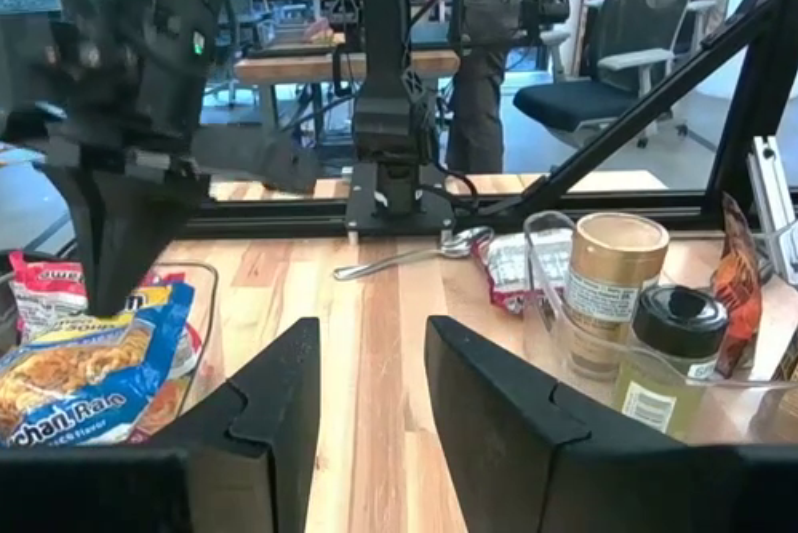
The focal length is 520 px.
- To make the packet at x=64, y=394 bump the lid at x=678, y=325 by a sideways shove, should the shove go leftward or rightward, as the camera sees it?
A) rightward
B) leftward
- A)
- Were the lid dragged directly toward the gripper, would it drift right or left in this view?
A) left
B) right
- A)
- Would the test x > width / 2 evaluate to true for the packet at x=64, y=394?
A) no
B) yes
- A)
